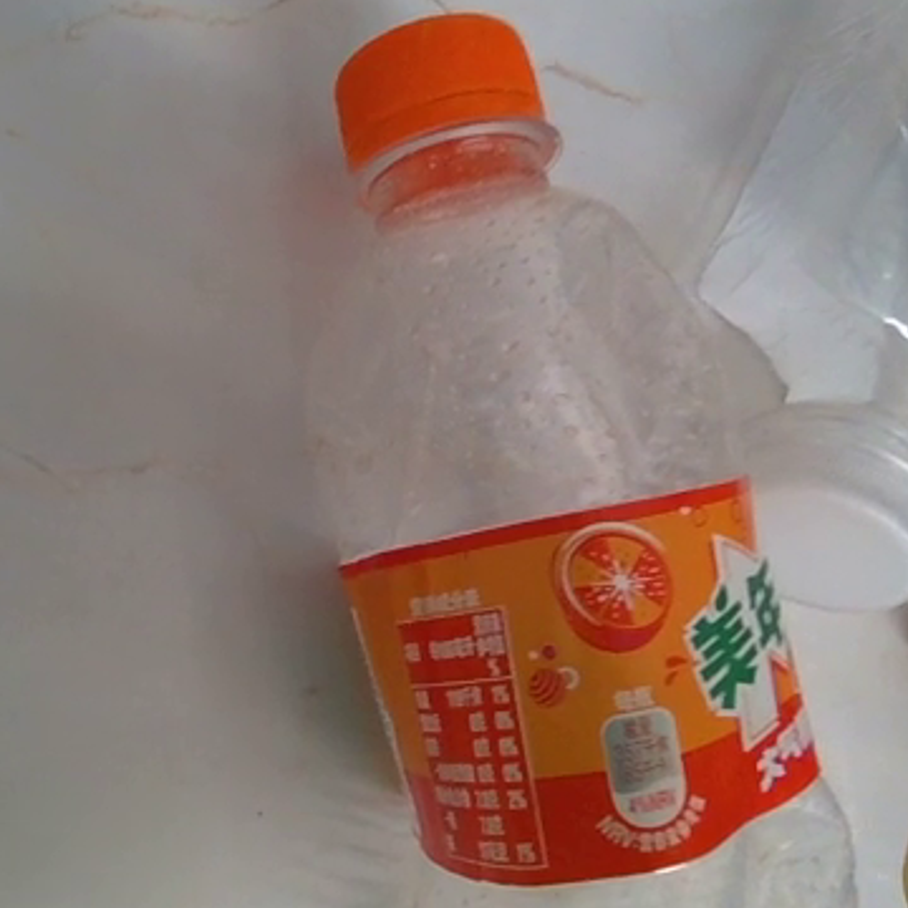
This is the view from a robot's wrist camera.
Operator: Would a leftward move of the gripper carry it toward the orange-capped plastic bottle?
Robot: no
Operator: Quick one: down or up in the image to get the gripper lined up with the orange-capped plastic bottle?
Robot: down
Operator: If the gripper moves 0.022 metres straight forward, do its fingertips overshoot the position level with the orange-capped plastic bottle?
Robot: yes
